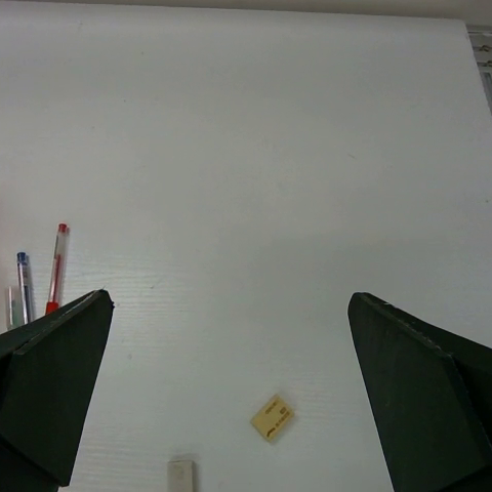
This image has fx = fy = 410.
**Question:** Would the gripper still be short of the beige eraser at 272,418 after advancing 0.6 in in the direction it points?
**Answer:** Yes.

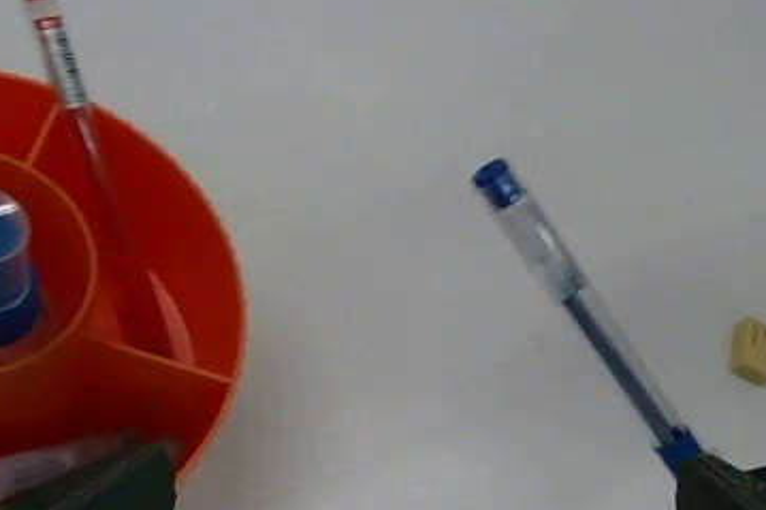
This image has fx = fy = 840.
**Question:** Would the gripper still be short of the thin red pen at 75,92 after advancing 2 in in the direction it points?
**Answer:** Yes.

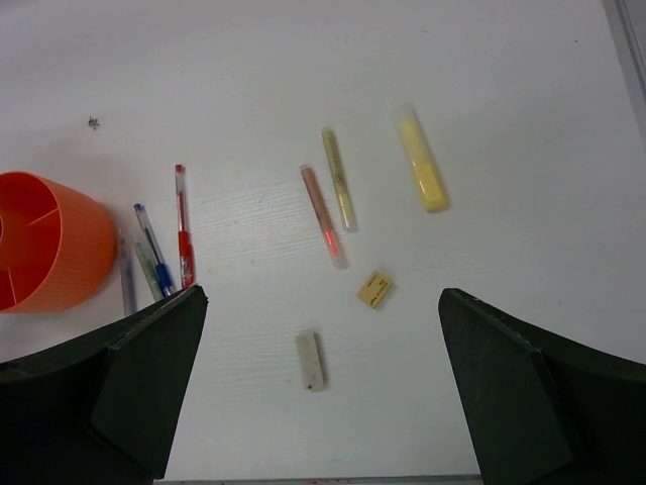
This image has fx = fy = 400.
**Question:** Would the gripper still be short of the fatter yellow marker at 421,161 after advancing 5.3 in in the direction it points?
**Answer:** Yes.

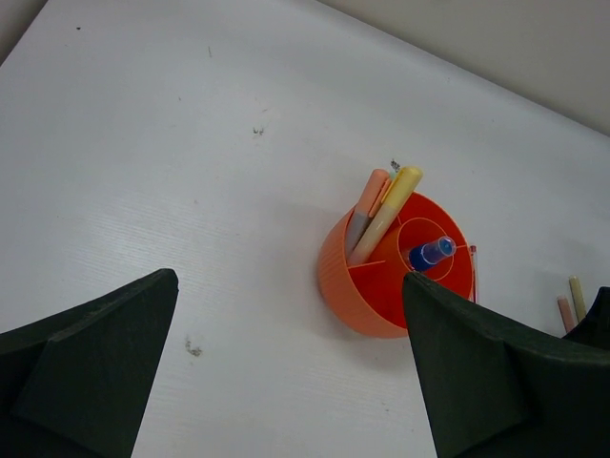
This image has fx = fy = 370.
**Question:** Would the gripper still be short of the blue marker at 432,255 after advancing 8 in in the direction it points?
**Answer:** No.

